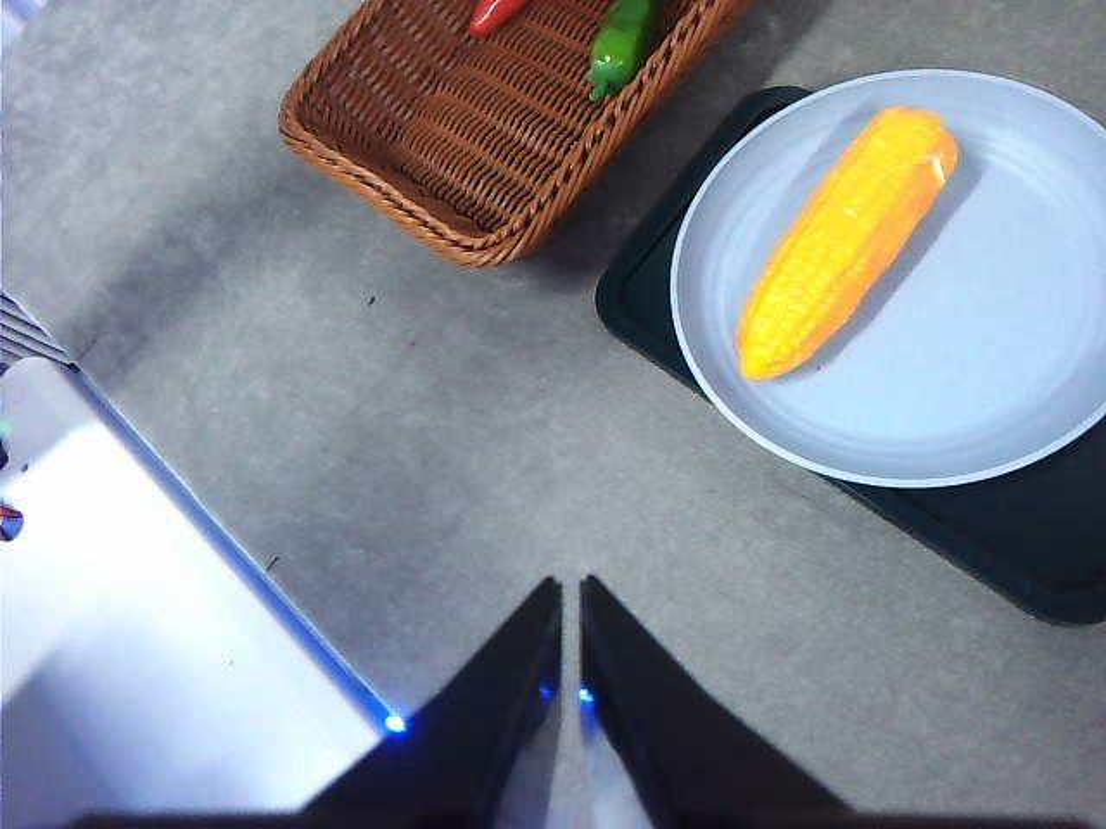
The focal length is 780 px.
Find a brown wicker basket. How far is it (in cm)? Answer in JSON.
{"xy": [474, 139], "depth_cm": 46.0}
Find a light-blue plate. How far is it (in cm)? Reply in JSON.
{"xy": [965, 370], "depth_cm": 33.6}
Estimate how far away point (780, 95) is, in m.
0.41
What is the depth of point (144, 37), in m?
0.62
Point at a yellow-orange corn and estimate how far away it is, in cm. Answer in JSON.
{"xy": [870, 202], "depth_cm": 32.9}
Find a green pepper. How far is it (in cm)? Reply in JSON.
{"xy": [619, 50], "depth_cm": 40.7}
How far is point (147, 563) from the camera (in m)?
0.43
